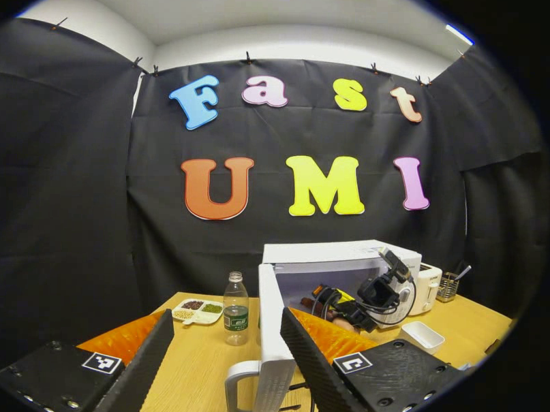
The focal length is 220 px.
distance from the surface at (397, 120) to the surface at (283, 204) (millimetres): 843
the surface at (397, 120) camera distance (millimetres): 969
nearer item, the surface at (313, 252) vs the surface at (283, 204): surface at (313, 252)
